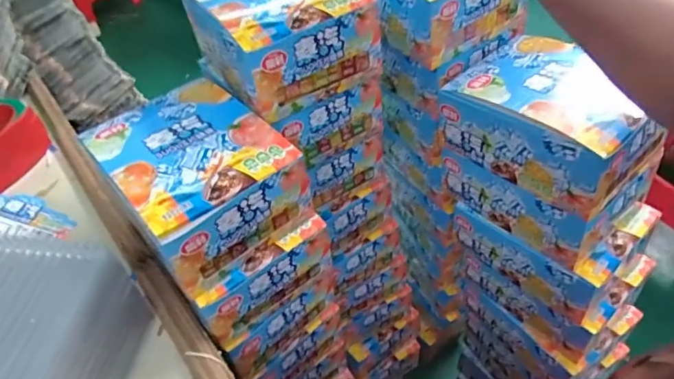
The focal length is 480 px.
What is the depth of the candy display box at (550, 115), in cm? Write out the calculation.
Endpoints: (469, 67), (606, 200)
Physical size ≈ 21.6 cm
Size in pixels = √((606 − 469)² + (200 − 67)²) = 191 px
Distance = focal length × physical size / size in pixels = 480 × 21.6 / 191 = 54.3 cm
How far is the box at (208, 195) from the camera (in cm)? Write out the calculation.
Endpoints: (105, 121), (214, 283)
Physical size ≈ 20.2 cm
Size in pixels = √((214 − 105)² + (283 − 121)²) = 195 px
Distance = focal length × physical size / size in pixels = 480 × 20.2 / 195 = 49.7 cm
